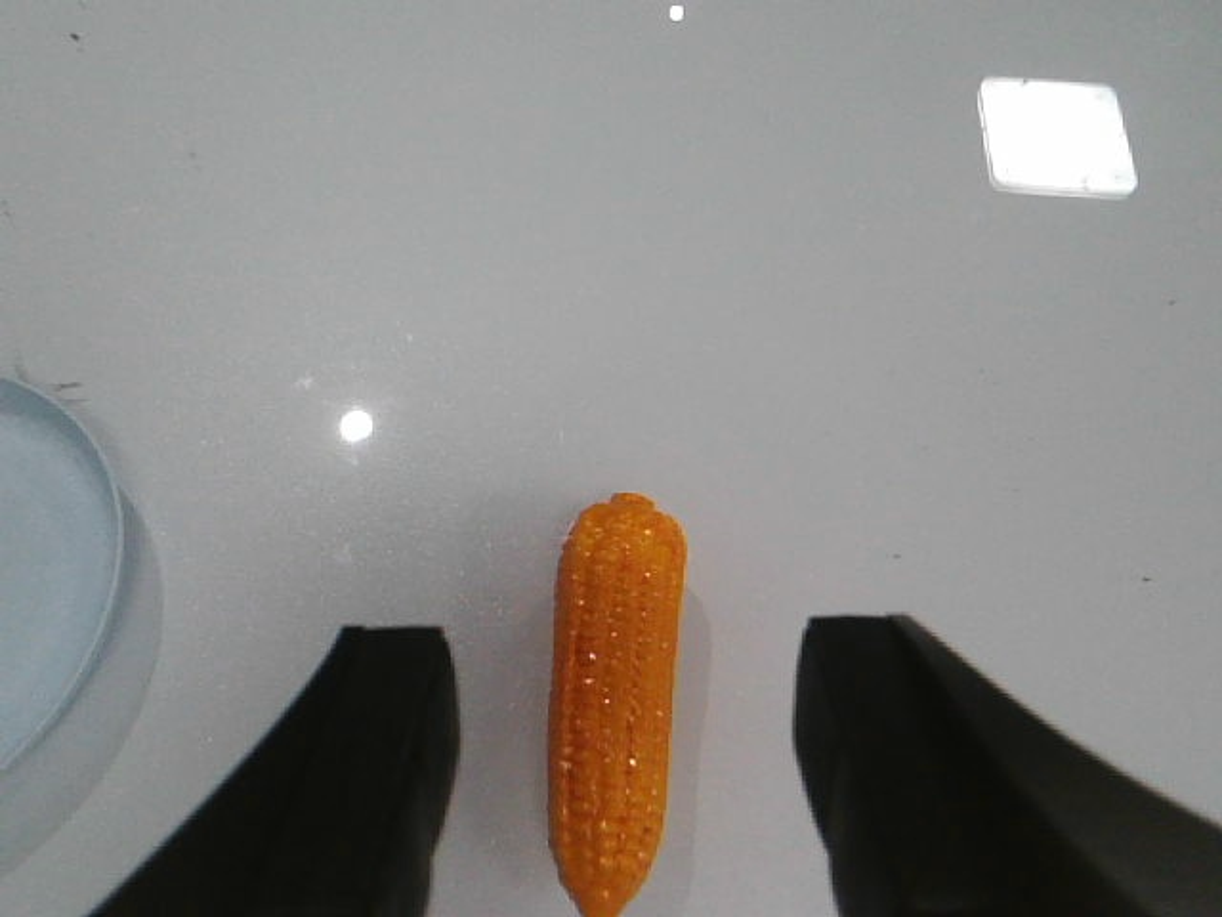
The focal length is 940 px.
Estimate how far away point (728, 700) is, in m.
0.346
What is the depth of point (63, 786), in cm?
32.3
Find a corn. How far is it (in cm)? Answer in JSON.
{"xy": [625, 549], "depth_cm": 32.5}
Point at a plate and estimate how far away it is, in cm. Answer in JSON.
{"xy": [62, 516], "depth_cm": 36.7}
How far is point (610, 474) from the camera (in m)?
0.385
